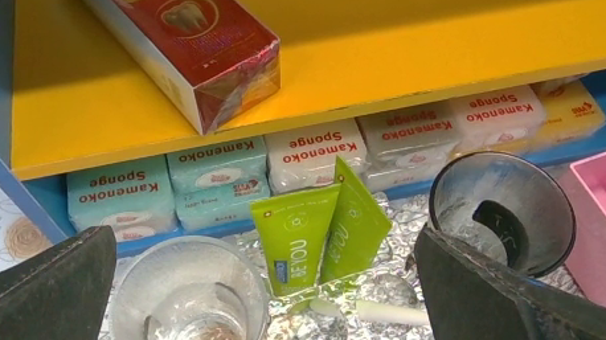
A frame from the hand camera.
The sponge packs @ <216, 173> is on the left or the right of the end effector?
left
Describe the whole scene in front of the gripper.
Two dark gripper jaws reach toward a shelf unit with a yellow-orange shelf board and blue edges, where a red box with a tooth picture sits on top and wrapped Kamenoko Sponge packs are lined up beneath. In front of them, two green BEYOU tubes stand between two clear, cup-like containers on a shiny, crinkled silver surface. Part of something pink shows at the right edge.
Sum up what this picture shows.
It shows a robot gripper's view of a shelf display with packaged sponges, green tubes, clear containers and a boxed product.
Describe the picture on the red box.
It shows a white tooth inside a ring.
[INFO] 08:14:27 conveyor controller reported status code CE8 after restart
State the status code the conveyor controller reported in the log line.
The reported status code was CE8.
